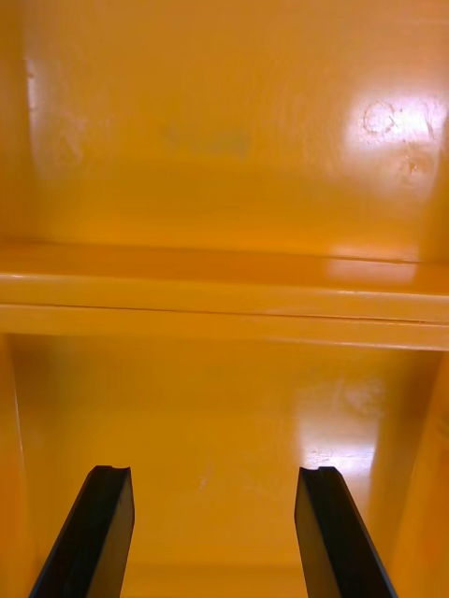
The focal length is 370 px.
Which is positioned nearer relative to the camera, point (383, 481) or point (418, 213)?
point (418, 213)

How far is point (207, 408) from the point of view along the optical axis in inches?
10.49

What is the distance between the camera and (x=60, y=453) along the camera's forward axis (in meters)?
0.273

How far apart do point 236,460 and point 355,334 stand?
5.99 inches

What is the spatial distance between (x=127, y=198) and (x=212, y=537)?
273 millimetres

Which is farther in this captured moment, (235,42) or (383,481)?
(383,481)

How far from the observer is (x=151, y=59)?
20.3 centimetres

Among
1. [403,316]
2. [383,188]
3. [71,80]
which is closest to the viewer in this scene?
[403,316]

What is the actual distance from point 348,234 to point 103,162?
15.7 centimetres

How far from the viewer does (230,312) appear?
17.9 cm

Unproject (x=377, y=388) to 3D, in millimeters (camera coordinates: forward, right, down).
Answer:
(267, 117, 65)

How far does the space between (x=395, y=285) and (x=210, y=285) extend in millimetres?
98

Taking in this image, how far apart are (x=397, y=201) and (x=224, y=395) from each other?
0.566ft

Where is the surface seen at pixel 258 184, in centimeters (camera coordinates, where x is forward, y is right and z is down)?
(22.4, 2.6, -6.9)

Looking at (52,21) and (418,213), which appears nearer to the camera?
(52,21)

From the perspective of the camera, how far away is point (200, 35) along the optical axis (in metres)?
0.200

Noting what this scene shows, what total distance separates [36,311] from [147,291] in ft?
0.178

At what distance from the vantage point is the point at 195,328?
0.181 meters

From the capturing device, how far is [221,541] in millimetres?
302

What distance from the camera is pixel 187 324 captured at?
180 mm

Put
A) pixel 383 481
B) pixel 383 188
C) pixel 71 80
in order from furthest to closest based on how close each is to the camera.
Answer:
pixel 383 481
pixel 383 188
pixel 71 80

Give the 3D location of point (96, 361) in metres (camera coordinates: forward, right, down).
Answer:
(0.253, -0.082, 0.043)

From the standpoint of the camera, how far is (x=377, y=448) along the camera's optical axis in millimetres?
281
